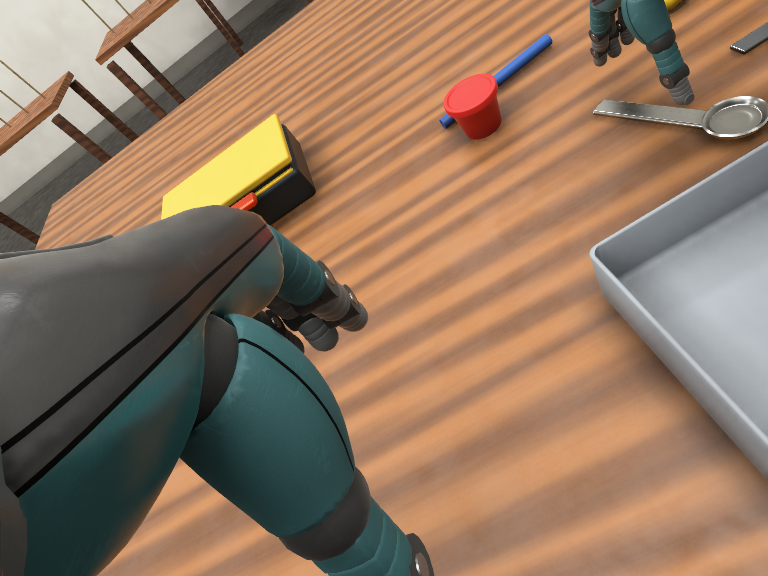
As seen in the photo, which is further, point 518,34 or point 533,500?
point 518,34

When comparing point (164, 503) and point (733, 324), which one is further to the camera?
point (164, 503)

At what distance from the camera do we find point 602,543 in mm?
324

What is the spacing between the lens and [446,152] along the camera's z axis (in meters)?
0.64

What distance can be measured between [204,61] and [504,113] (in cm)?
464.2

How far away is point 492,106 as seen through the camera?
58.7 centimetres

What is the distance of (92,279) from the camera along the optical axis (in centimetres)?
6.8

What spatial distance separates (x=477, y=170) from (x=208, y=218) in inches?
20.39

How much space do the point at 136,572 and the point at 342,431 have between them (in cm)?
54.8

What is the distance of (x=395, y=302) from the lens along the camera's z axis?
1.765 ft

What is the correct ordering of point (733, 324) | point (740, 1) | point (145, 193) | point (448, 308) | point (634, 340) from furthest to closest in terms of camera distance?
point (145, 193) > point (740, 1) > point (448, 308) > point (634, 340) > point (733, 324)

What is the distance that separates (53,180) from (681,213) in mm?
5748

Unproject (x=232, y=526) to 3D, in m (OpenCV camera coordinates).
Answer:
(-0.150, 0.237, 0.480)

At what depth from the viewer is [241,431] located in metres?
0.09

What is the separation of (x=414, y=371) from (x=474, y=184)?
244 millimetres

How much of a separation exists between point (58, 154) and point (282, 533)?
573.6 centimetres

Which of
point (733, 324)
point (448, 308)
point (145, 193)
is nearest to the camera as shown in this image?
point (733, 324)

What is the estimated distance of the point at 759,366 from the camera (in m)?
0.33

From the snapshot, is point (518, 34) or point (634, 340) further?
point (518, 34)

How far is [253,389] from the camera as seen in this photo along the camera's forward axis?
0.09m

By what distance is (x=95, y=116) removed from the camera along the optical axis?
457.3 cm

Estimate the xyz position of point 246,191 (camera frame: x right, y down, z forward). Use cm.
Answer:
(-20.4, -14.3, 71.7)

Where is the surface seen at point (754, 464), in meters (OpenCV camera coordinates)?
(0.231, 0.110, 0.302)
